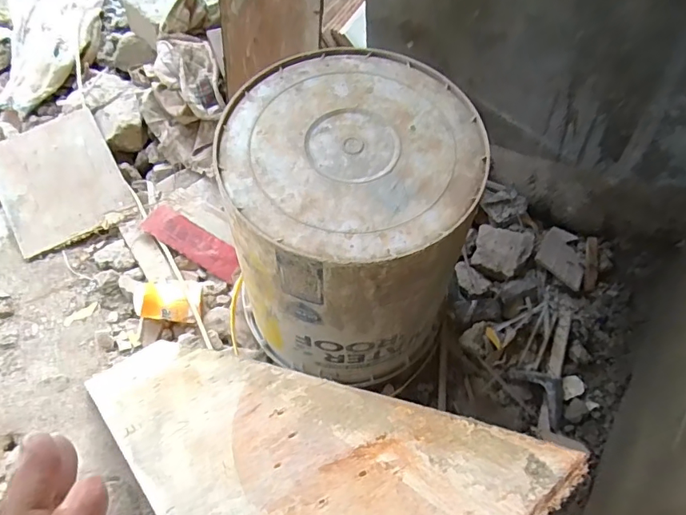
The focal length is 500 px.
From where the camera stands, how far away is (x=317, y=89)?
1.724ft

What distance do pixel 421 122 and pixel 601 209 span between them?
0.535 m

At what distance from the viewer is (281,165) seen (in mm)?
476

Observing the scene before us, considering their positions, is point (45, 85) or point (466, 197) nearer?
point (466, 197)

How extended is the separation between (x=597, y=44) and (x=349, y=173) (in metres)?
0.436

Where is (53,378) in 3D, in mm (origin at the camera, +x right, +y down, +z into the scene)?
(-432, 181, 741)

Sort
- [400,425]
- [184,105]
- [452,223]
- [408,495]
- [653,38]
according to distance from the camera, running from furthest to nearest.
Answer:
[184,105] > [653,38] > [452,223] > [400,425] > [408,495]

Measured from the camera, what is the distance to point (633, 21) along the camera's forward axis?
2.037 ft

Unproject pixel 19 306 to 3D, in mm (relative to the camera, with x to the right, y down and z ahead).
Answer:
(-536, 81, 821)

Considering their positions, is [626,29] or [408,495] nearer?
[408,495]

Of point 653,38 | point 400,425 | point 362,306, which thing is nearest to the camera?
point 400,425

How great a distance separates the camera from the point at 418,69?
54.3cm

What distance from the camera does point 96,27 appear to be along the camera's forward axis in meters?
1.121

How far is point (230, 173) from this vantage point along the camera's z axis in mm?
471

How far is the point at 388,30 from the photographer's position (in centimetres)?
83.8

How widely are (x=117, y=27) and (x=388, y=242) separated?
1028mm

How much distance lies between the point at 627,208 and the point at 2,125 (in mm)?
1302

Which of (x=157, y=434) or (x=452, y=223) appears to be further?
(x=452, y=223)

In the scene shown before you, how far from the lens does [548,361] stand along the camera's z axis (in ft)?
2.559

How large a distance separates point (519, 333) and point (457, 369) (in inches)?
4.69

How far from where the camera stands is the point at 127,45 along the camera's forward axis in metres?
1.080

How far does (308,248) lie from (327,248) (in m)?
0.017

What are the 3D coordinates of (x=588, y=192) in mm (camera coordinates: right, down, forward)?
(422, -112, 850)
